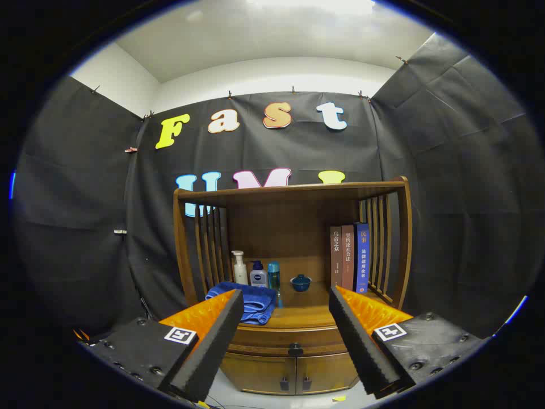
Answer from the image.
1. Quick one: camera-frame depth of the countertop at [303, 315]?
Close to 41.0 cm.
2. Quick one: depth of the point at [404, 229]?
Close to 35.0 cm.
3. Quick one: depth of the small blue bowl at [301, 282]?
Close to 59.7 cm.
